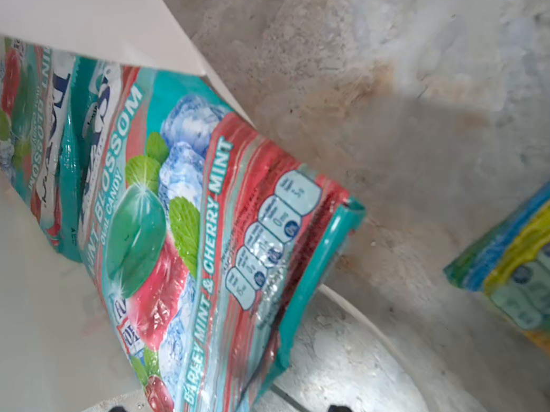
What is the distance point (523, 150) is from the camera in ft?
0.375

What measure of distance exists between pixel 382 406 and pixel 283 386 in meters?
0.041

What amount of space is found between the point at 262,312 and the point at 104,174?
0.309 ft

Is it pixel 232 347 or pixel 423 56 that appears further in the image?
pixel 423 56

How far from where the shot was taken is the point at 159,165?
0.124 meters

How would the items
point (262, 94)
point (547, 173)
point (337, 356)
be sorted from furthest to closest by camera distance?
point (262, 94) → point (337, 356) → point (547, 173)

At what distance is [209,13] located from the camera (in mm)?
184

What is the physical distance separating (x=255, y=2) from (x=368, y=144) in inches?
3.39

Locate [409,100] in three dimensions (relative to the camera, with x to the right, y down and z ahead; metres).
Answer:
(0.044, -0.033, 0.131)

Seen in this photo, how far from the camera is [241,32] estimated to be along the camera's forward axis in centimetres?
17.2

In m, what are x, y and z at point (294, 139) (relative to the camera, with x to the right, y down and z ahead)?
(0.007, -0.026, 0.154)

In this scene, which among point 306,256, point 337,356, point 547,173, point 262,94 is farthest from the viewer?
point 262,94

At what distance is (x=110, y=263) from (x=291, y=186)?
0.097 metres

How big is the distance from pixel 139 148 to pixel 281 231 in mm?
69

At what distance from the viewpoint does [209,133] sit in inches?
4.34

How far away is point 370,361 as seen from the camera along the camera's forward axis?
132 mm

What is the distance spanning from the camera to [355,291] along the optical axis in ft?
0.448

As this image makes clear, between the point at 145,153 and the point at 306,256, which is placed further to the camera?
the point at 145,153

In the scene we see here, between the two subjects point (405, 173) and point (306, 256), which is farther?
point (405, 173)

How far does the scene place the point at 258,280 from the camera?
0.099 m

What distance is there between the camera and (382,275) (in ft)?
0.433

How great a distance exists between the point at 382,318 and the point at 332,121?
0.072 meters

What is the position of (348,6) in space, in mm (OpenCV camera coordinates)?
(27, -71, 145)
